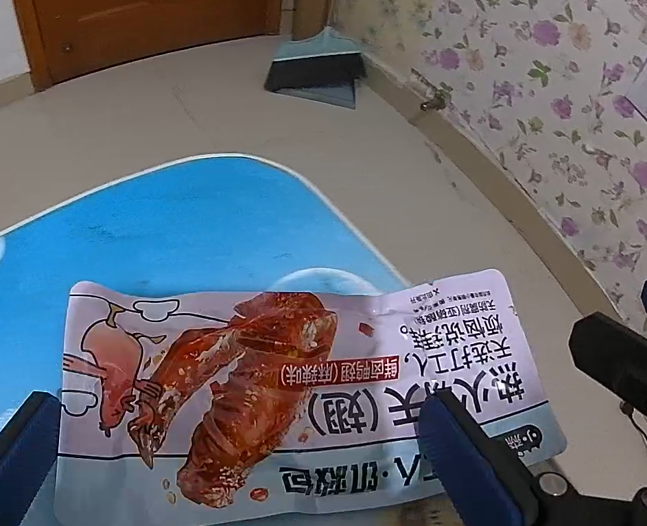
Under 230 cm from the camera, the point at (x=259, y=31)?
yep
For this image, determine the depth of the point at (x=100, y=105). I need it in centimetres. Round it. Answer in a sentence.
The point at (x=100, y=105) lies at roughly 105 cm from the camera.
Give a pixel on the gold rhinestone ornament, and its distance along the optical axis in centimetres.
There isn't a gold rhinestone ornament in this view.
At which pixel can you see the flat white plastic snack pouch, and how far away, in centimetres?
(x=298, y=404), 11 cm
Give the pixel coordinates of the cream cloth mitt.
I can't answer that: there isn't a cream cloth mitt in the photo.
